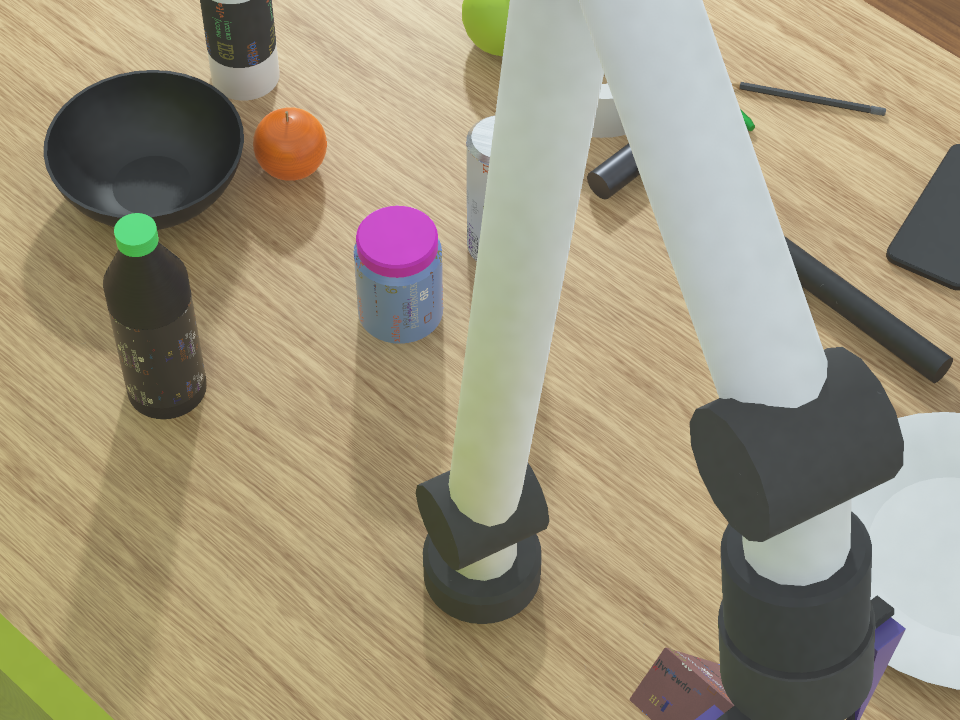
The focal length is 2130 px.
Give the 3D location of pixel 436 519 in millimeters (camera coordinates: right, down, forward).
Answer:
(-30, 111, 1480)

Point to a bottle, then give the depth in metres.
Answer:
[153,322], 1.558 metres

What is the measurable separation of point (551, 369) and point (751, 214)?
766mm

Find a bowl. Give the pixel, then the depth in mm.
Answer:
(144, 147), 1817 mm

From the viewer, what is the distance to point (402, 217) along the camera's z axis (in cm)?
164.9

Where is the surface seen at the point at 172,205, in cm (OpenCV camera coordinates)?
(-25.7, -12.9, 178.1)

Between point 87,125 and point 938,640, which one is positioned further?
point 87,125

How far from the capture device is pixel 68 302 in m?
1.725

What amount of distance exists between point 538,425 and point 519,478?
232 millimetres

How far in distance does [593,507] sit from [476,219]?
0.258 metres

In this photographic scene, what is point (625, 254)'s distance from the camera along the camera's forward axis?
5.756ft

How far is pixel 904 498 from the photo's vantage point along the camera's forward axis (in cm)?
160.7

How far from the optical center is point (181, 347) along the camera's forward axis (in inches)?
62.87

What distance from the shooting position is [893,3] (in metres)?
2.935

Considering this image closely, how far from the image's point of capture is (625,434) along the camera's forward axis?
1.647m

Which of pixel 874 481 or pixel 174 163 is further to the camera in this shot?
pixel 174 163

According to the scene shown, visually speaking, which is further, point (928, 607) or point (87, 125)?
point (87, 125)

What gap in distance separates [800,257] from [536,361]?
50.4 cm

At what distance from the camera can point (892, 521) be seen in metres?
1.595
